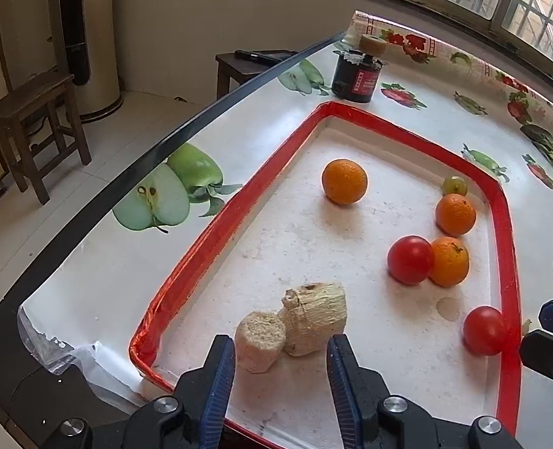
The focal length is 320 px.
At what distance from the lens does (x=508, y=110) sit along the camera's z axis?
0.549 metres

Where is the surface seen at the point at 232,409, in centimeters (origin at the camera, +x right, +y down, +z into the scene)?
(-2.2, 9.1, 13.9)

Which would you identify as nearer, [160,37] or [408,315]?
[408,315]

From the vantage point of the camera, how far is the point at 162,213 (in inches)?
8.26

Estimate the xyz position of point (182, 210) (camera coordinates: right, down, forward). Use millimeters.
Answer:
(-65, -11, 219)

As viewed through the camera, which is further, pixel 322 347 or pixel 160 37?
pixel 160 37

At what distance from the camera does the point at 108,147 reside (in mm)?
1484

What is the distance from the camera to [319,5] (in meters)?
1.203

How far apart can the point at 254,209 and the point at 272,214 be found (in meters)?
0.013

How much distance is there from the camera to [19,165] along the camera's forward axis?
1.129 meters

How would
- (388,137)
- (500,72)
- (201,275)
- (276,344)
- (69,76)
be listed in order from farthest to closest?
1. (69,76)
2. (500,72)
3. (388,137)
4. (201,275)
5. (276,344)

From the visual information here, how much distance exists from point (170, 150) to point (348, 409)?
222 mm

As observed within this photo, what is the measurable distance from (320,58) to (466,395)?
45.3cm

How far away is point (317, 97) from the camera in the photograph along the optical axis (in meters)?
0.386

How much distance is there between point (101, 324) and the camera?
0.506 ft

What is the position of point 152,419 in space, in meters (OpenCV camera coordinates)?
(-0.032, 0.048, 0.065)

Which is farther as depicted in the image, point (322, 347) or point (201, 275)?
point (201, 275)

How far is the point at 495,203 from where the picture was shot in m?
0.273

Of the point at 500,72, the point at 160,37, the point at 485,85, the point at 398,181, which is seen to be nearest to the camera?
the point at 398,181

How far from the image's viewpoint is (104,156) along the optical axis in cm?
143.3

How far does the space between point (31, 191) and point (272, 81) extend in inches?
57.46

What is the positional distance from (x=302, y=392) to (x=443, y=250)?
0.132m

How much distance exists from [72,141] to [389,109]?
5.299 feet
